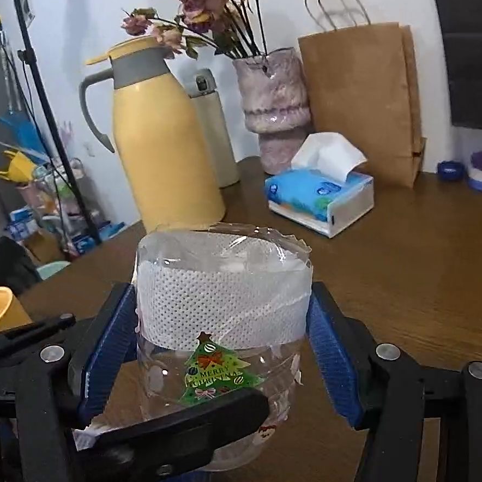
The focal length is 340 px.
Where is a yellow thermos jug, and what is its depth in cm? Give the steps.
Pixel: (156, 127)
Opposite edges: (120, 157), (197, 117)
Span in the image = sqrt((197 - 120)**2 + (157 - 117)**2) = 87 px
Real span ~ 12.6 cm
Depth = focal length * real span / span in the image = 340 * 12.6 / 87 = 49.2 cm
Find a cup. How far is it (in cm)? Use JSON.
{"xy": [7, 309], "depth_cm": 31.1}
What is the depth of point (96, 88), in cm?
129.9
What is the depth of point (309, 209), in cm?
43.2
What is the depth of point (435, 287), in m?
0.291
